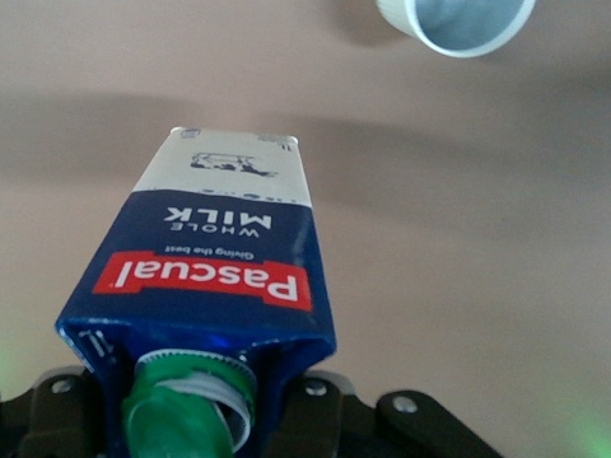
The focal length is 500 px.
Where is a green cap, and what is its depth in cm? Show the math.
Position in the image: (175, 425)
Edge pixels: (124, 414), (251, 414)
Size in pixels = 251 - 124 = 127 px
Real size ≈ 2.9 cm
Distance = focal length * real size / size in pixels = 500 * 2.9 / 127 = 11.4 cm
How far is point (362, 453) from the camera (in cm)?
10.5
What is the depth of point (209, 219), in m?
0.158
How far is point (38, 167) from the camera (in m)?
0.473
